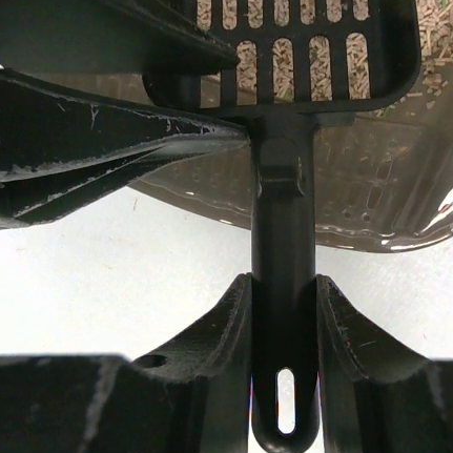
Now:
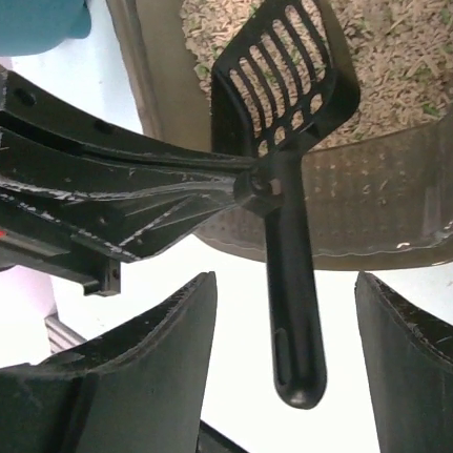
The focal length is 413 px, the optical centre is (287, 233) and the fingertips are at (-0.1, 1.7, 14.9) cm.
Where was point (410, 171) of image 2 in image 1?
[403, 169]
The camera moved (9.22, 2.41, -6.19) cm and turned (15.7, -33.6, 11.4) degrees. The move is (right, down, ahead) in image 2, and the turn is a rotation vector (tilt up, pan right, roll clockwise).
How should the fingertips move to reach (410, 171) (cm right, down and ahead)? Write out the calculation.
In image 1: (403, 169)
Lens distortion: small
Without the rotation = (403, 169) rotated by (-15.7, 33.6, -11.4) degrees = (747, 220)
Disparity in x = 747 − 410 = 337 px
Pixels from centre = 747 − 287 = 460 px
Depth = (focal length × move right − pixels from centre × move ahead) ÷ disparity = (413 × 9.22 − 460 × (-6.19)) ÷ 337 = (3807.86 − (-2847.4)) ÷ 337 = 6655.26 ÷ 337 = 19.7 cm
Right of the camera = (x − centre x) × depth ÷ focal length = (410 − 287) × 19.7 ÷ 413 = 5.9 cm
Down from the camera = (y − centre y) × depth ÷ focal length = (171 − 233) × 19.7 ÷ 413 = -3.0 cm
Offset = (right, down, depth) − fingertips = (5.9, -3.0, 19.7) − (-0.1, 1.7, 14.9) = (6.0, -4.7, 4.8) cm
Would closing now pinch that exact spot? no
